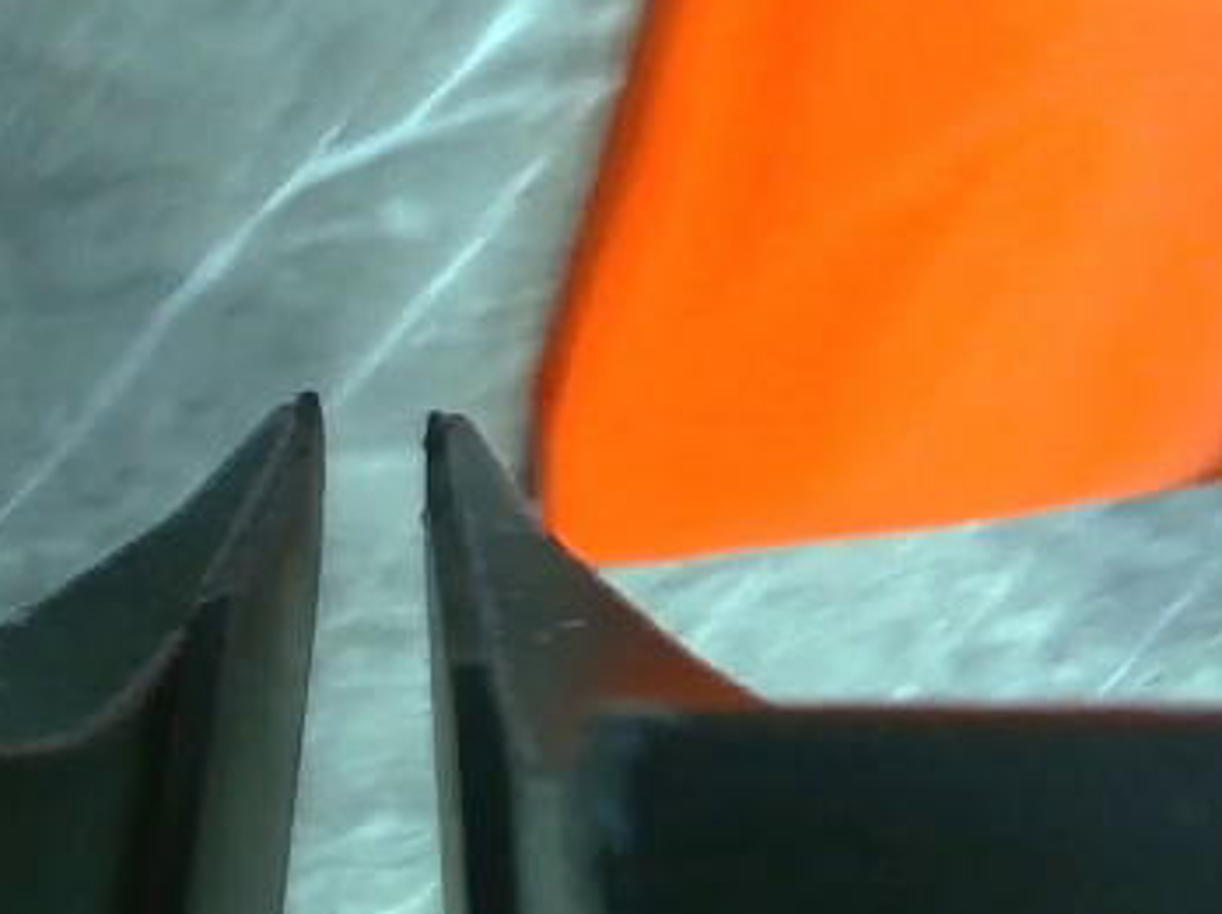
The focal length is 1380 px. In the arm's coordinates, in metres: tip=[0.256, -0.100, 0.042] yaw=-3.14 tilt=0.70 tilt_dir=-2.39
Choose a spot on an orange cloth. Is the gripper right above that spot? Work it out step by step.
Orange cloth: at (1097, 5)
Going straight down, the gripper lands at: (231, 306)
Gap right in the picture ≈ 0.143 m
Gap up in the picture ≈ 0.027 m
Picture right, in the arm's axes = (cos(yaw), sin(yaw)) = (cos(-3.14), sin(-3.14)) = (-1.000, -0.002)
Picture up, in the arm's axes = (-sin(yaw), cos(yaw)) = (0.002, -1.000)
Move = gap right × picture right + gap up × picture up = 0.143 × (-1.000, -0.002) + 0.027 × (0.002, -1.000) = (-0.143, -0.027) m
Target = tip + move = (0.256, -0.100) + (-0.143, -0.027) = (0.113, -0.127) m
Length of the move = √((-0.143)² + (-0.027)²) = 0.146 m
Lined up (within 0.02 m)? 0.146 ≥ 0.02, so no
